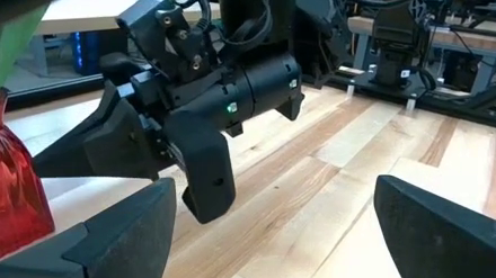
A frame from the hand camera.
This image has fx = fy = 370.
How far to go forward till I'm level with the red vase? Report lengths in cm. 11.4
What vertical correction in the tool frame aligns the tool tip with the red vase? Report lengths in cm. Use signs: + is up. -8.6
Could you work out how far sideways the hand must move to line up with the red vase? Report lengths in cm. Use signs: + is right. -17.7
